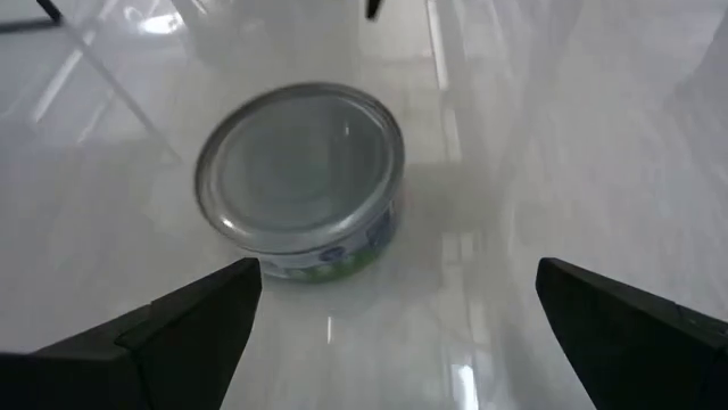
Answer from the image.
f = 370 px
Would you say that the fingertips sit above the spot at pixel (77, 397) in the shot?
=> Yes.
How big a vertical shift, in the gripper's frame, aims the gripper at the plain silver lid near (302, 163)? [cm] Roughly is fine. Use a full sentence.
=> Measured in the wrist cam image, the plain silver lid near (302, 163)'s vertical distance from the end effector's aim line is 2 centimetres up.
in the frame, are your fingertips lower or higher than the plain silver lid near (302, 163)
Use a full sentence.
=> In the frame, the fingertips appear lower than the plain silver lid near (302, 163).
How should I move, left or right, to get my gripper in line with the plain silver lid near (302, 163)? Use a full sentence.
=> For alignment with the plain silver lid near (302, 163), the direction of travel is left.
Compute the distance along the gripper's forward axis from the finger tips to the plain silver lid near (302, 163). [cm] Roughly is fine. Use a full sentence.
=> Along the gripper's pointing direction, the plain silver lid near (302, 163) lies ahead of the fingertips by 5 centimetres.
